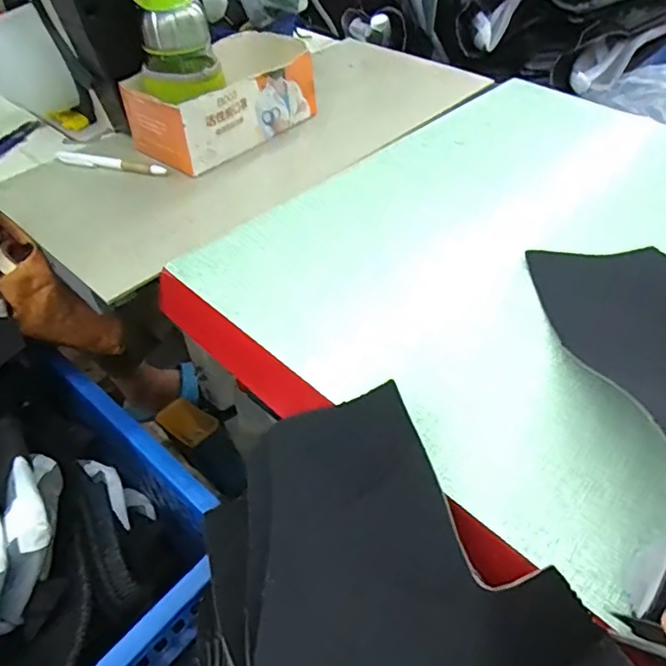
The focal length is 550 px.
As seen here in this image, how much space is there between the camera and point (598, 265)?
1.378 feet

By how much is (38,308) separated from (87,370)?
2.901 ft

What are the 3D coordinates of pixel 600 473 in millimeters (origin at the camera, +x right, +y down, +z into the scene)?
(152, 80, 314)

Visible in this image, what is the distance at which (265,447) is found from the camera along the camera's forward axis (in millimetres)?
387

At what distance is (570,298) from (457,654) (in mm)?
271

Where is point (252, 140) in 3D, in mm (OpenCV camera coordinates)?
(-86, -206, 590)

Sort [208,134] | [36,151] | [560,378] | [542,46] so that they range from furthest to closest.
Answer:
[542,46] > [36,151] > [208,134] > [560,378]

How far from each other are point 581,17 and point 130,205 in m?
0.91

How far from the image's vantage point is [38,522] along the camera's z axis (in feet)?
1.42

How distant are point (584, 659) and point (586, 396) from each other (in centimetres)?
15.3

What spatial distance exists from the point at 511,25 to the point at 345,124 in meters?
0.52

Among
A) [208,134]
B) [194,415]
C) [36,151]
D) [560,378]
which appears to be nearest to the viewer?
[560,378]

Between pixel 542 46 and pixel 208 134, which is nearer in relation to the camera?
pixel 208 134

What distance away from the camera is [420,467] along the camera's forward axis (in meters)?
0.31

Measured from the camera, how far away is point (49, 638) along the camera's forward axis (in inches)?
17.21

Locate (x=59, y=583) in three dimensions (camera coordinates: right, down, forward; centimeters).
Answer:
(-23.6, 21.6, 47.5)

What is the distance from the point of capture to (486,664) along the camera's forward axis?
0.26 meters

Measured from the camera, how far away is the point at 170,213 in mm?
505

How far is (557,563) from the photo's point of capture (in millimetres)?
281

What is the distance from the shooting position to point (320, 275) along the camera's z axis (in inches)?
20.28

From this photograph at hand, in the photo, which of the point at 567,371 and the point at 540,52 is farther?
the point at 540,52

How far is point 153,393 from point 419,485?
0.94 meters

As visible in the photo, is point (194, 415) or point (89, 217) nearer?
point (89, 217)
